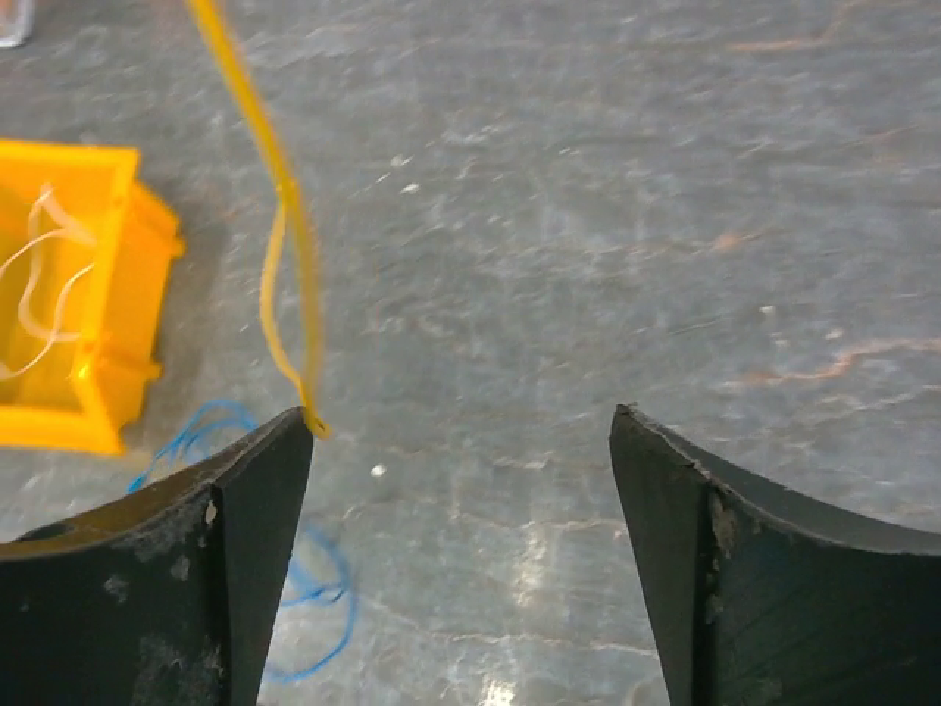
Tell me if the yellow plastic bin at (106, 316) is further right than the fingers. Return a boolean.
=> False
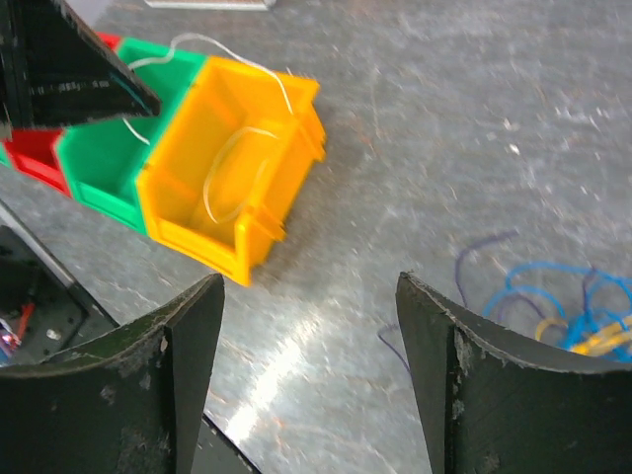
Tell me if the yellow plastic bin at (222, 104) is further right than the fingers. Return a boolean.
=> False
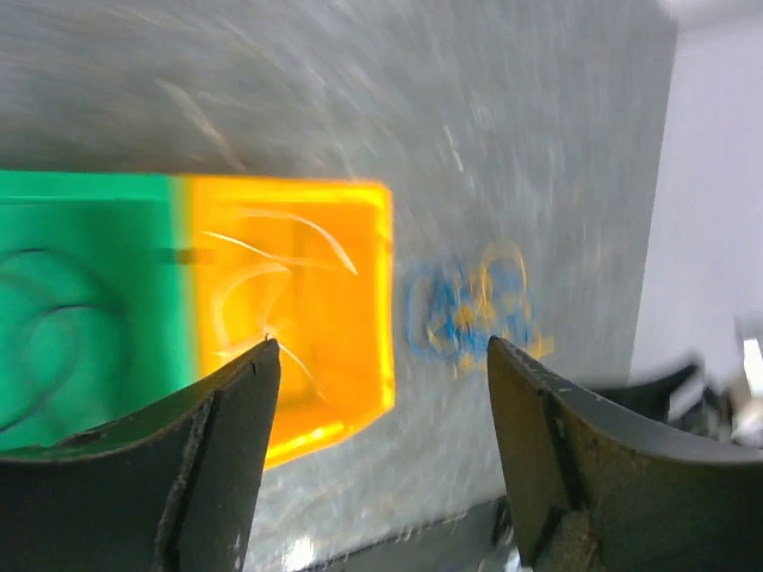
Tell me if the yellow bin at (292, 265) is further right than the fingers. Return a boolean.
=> False
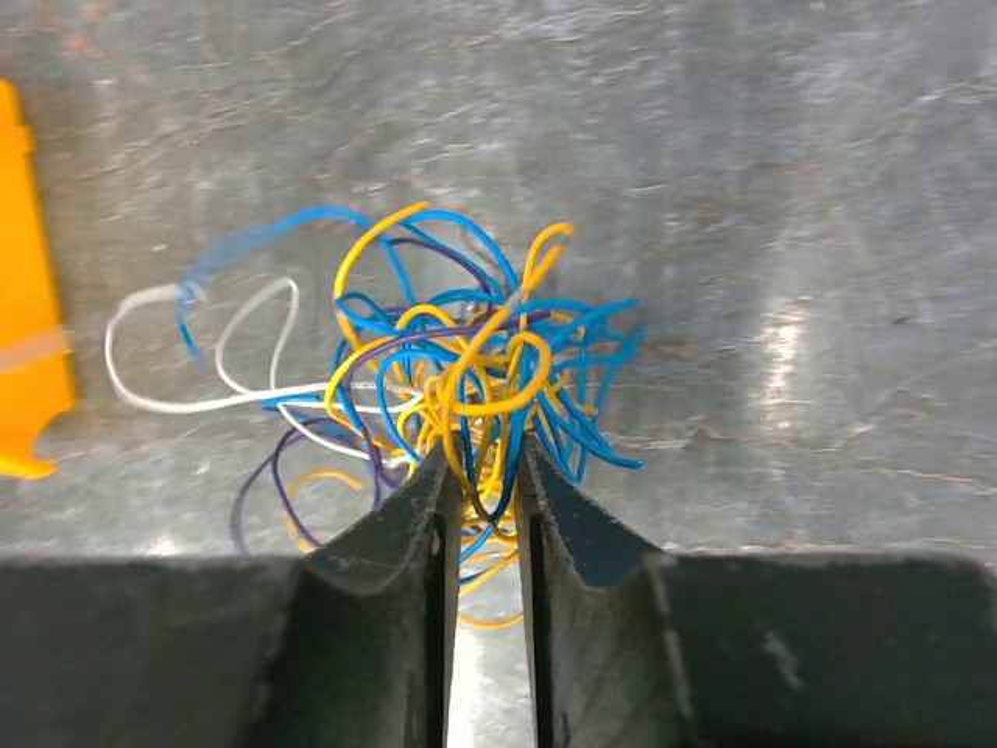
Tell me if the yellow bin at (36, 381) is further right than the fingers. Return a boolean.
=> False
